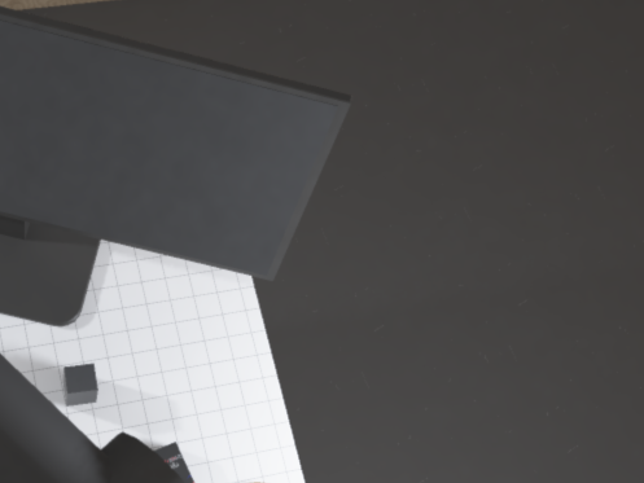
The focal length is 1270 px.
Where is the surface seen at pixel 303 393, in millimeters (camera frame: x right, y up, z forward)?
(-32, -272, 2275)

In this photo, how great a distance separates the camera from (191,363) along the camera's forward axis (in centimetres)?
142.2

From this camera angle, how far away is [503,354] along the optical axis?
238.9cm

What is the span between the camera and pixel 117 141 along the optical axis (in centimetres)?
117.9

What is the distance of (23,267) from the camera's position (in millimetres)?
1418

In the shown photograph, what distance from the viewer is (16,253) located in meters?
1.424

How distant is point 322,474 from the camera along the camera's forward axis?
87.32 inches

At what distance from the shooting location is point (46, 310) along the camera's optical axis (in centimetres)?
140.3

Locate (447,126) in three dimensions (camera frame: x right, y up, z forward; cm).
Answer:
(25.2, 23.2, 257.7)

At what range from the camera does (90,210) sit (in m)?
1.315

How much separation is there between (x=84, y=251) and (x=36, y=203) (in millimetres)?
133

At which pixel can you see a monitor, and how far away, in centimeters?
(30, 131), 118.8 centimeters

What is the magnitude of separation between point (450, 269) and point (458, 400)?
10.30 inches

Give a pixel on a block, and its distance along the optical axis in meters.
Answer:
(80, 385), 1.336 meters
